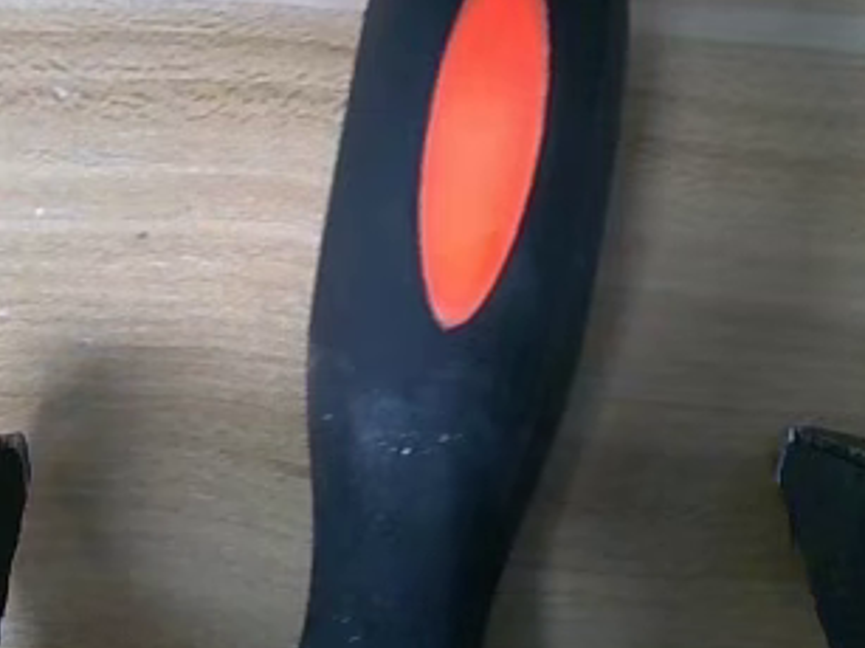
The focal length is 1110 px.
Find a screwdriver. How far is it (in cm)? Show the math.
Pixel: (463, 229)
Endpoints: (309, 420), (542, 459)
Size in pixels = sqrt((542 - 309)^2 + (459 - 420)^2) = 236 px
Actual size: about 2.0 cm
Distance = focal length * actual size / size in pixels = 1110 * 2.0 / 236 = 9.4 cm
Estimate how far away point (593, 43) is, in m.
0.096
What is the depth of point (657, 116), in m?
0.116
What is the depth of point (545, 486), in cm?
10.8
